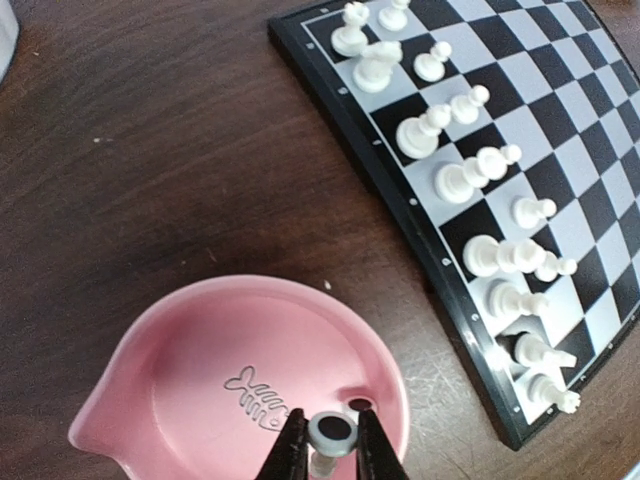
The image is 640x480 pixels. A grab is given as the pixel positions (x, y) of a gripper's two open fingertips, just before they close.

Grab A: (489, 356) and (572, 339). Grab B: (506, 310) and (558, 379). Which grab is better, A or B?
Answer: A

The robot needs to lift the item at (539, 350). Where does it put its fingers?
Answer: [[520, 384], [542, 319]]

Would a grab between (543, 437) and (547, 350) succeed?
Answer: No

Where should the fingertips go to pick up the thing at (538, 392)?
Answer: [[524, 421], [568, 359]]

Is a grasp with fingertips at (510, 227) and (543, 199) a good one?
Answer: Yes

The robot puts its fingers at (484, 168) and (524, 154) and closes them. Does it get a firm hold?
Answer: No

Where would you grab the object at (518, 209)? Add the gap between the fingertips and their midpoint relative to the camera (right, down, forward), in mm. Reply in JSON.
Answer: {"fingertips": [[509, 178], [541, 246]], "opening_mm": 39, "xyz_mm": [100, -19, 151]}

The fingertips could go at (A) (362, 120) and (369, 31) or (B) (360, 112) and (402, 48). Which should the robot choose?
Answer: B

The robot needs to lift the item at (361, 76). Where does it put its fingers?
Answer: [[339, 84], [409, 70]]

